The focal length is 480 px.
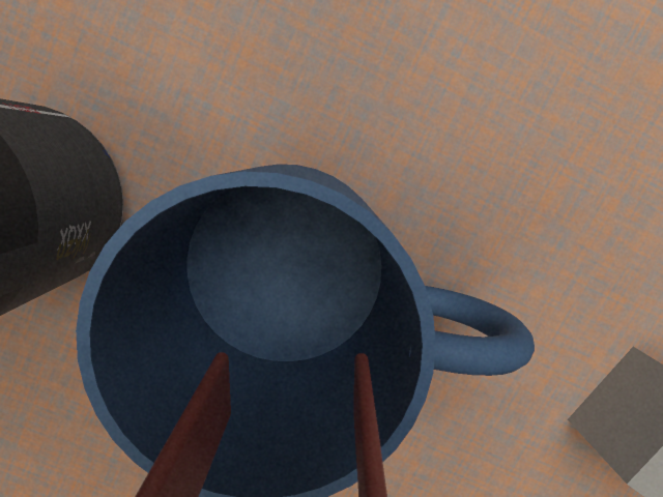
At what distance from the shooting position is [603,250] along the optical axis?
188 mm

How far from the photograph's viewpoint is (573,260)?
18.9 cm

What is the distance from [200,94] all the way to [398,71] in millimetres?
72

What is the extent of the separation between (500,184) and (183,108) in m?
0.121

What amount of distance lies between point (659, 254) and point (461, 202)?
82mm

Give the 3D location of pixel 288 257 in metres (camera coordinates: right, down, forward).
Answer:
(-0.016, 0.003, 0.183)

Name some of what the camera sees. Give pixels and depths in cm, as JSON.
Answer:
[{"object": "mug", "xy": [274, 327], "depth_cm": 18.8}]

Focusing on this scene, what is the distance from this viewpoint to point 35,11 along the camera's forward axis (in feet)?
0.552

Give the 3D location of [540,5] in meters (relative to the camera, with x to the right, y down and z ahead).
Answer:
(0.074, -0.086, 0.171)

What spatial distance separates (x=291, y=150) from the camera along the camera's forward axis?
0.179m

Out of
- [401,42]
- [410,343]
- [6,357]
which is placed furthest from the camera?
[6,357]

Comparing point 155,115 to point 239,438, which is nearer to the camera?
point 239,438

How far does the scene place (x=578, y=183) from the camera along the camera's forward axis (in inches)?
7.21

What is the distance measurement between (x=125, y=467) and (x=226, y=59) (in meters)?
0.170

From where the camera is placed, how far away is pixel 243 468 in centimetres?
12.5

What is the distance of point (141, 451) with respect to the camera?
112mm

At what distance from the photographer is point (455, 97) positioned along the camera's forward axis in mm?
176

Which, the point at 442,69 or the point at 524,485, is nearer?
the point at 442,69
